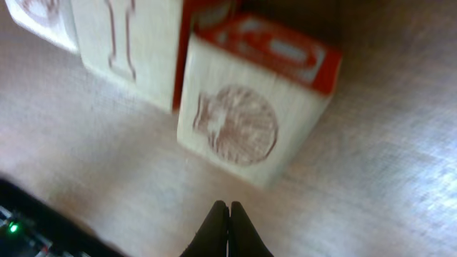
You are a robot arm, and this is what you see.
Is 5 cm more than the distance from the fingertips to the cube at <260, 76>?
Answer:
Nope
